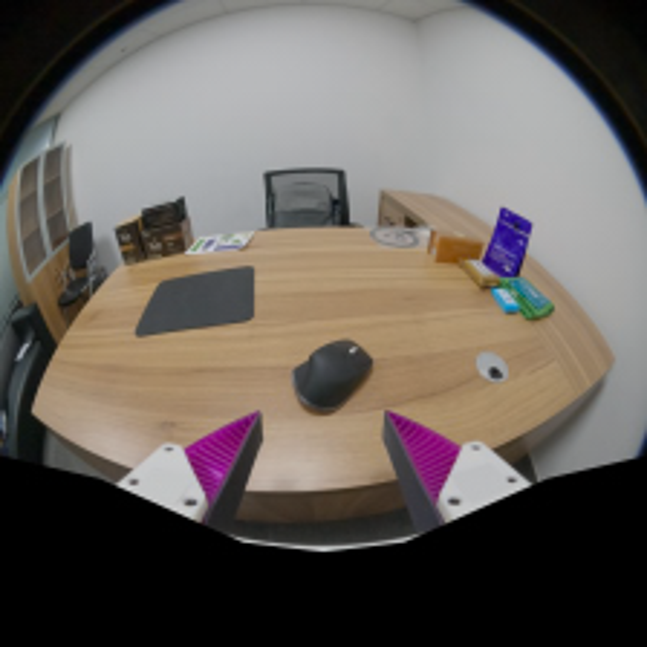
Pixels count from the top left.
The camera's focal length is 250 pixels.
Looking through the camera, point column 313, row 339 is about 403 mm away.
In the depth comparison of point column 194, row 148 and point column 480, row 463, the closer one is point column 480, row 463.
Point column 166, row 489 appears at a camera distance of 62 mm.
From where the picture was taken, point column 446, row 385 is about 331 mm away.
Of point column 501, row 275 and point column 310, row 509, the camera is closer to point column 310, row 509.
The estimated distance from point column 310, row 509 to point column 446, row 385 is 338 mm.
The direct distance between point column 194, row 148 and point column 166, row 489 works out to 2103 mm.
